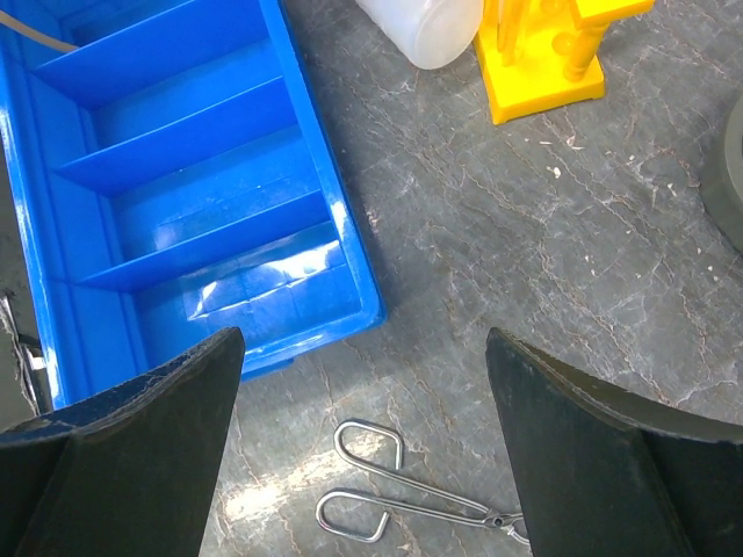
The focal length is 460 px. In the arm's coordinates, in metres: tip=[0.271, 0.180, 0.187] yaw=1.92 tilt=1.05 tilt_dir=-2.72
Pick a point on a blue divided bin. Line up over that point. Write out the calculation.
Blue divided bin: at (184, 214)
Going straight down, the gripper lands at: (398, 352)
Gap right in the picture: about -0.166 m
Gap up in the picture: about 0.108 m
Picture right, in the arm's axes = (cos(yaw), sin(yaw)) = (cos(1.92), sin(1.92)) = (-0.342, 0.940)
Picture up, in the arm's axes = (-sin(yaw), cos(yaw)) = (-0.940, -0.342)
Move = gap right * picture right + gap up * picture up = -0.166 * (-0.342, 0.940) + 0.108 * (-0.940, -0.342) = (-0.045, -0.193) m
Goal = tip + move = (0.271, 0.180) + (-0.045, -0.193) = (0.226, -0.013) m
Length of the move = sqrt((-0.045)^2 + (-0.193)^2) = 0.198 m
Lined up before the move (within 0.02 m)? 0.198 >= 0.02, so no
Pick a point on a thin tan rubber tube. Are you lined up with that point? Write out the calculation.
Thin tan rubber tube: at (35, 37)
Going straight down, the gripper lands at: (398, 352)
Gap right in the picture: about -0.257 m
Gap up in the picture: about 0.228 m
Picture right, in the arm's axes = (cos(yaw), sin(yaw)) = (cos(1.92), sin(1.92)) = (-0.342, 0.940)
Picture up, in the arm's axes = (-sin(yaw), cos(yaw)) = (-0.940, -0.342)
Move = gap right * picture right + gap up * picture up = -0.257 * (-0.342, 0.940) + 0.228 * (-0.940, -0.342) = (-0.126, -0.320) m
Goal = tip + move = (0.271, 0.180) + (-0.126, -0.320) = (0.145, -0.140) m
Length of the move = sqrt((-0.126)^2 + (-0.320)^2) = 0.344 m
Lined up (within 0.02 m)? 0.344 >= 0.02, so no
